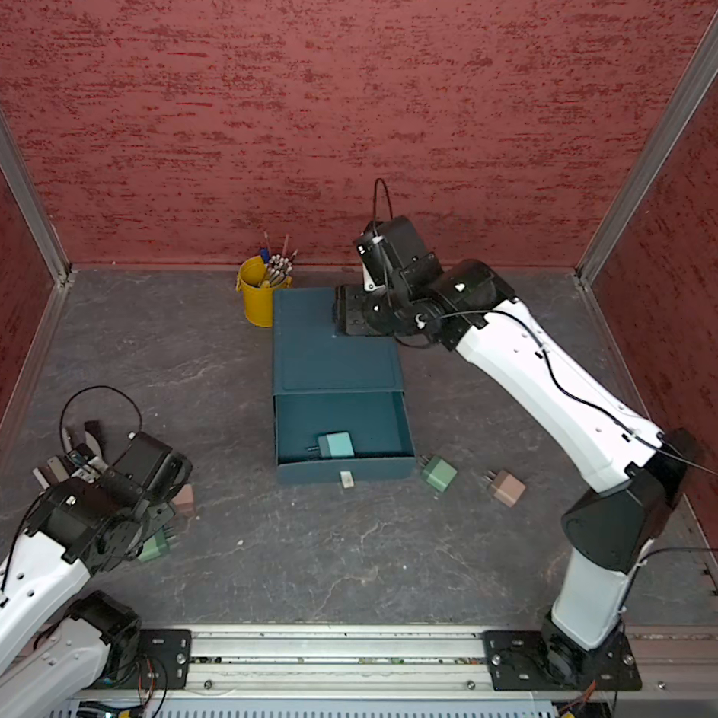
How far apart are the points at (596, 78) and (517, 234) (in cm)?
34.3
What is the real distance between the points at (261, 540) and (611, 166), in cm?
94.9
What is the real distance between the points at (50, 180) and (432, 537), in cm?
96.5
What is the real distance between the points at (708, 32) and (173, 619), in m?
1.211
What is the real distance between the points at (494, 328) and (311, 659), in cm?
55.7
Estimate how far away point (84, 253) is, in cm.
124.7
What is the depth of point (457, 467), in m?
0.922
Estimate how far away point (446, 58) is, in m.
0.897
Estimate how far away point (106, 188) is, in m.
1.112
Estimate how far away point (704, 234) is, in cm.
92.0
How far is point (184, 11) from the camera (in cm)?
84.2
